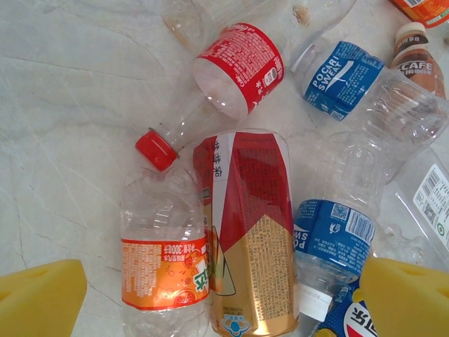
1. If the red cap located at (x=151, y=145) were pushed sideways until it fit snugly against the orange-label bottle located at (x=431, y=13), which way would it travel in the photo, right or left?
Right.
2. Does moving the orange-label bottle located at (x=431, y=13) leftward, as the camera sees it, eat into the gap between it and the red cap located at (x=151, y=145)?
Yes.
